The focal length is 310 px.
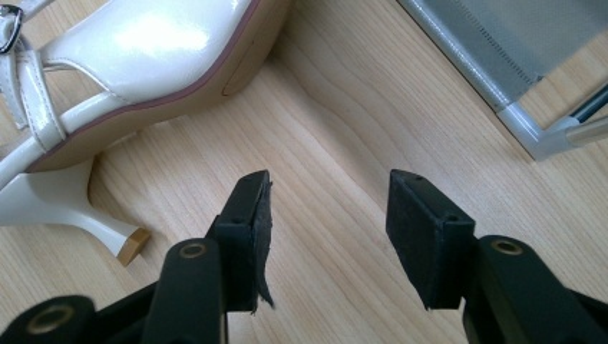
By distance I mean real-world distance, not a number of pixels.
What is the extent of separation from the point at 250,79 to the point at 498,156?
0.146 meters

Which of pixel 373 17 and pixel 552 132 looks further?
pixel 373 17

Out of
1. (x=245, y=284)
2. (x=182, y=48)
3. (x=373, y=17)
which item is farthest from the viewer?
(x=373, y=17)

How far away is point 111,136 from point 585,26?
26.8cm

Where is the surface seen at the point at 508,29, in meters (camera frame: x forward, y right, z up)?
(0.184, 0.122, 0.085)

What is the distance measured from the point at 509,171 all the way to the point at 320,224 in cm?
11.1

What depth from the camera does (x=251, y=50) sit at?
0.417ft

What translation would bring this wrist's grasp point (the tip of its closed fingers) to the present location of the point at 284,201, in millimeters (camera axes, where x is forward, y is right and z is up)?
(59, -19, -10)

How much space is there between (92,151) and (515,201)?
0.222 m

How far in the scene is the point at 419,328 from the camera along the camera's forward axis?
0.535 ft

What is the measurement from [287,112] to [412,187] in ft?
0.348

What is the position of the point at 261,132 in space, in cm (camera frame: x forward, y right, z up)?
(17.7, -2.4, 2.2)

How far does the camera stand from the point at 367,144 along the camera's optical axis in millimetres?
176

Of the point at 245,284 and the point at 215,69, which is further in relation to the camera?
the point at 215,69

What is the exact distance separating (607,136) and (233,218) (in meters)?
0.164

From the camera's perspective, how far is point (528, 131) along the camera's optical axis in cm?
16.9

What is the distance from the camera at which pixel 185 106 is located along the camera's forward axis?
130 mm

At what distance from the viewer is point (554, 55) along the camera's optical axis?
0.598 ft

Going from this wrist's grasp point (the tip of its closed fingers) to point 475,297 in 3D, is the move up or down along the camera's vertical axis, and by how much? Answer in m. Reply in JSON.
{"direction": "down", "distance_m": 0.021}

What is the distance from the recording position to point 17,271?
0.545 feet

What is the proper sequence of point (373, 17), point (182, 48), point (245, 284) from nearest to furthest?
point (245, 284), point (182, 48), point (373, 17)

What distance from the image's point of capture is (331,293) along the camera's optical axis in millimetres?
165

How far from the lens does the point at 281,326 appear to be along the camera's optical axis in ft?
0.534

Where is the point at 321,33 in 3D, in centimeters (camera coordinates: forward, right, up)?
(18.5, 1.1, 8.2)

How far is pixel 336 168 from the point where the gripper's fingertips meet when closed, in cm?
6.3

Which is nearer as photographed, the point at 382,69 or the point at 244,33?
the point at 244,33

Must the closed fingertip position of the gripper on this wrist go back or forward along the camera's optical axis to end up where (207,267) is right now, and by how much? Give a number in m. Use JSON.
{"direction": "back", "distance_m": 0.048}
